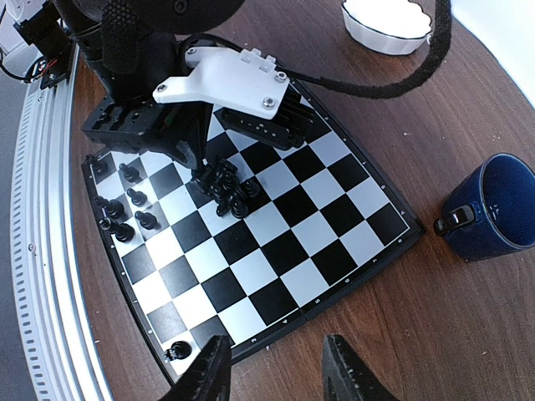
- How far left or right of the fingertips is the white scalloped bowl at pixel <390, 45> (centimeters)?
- Right by 15.9 centimeters.
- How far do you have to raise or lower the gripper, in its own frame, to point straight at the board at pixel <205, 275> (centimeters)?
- Down by 7.4 centimeters.
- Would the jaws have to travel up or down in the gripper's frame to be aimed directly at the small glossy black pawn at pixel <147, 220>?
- Down.
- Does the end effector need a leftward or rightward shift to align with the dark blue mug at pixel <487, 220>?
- Right.
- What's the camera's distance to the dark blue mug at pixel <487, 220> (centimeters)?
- 17.9 centimeters.
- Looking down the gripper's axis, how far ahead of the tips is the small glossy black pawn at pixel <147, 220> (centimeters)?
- 16.4 centimeters.
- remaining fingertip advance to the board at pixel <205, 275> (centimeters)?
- 13.3 centimeters.
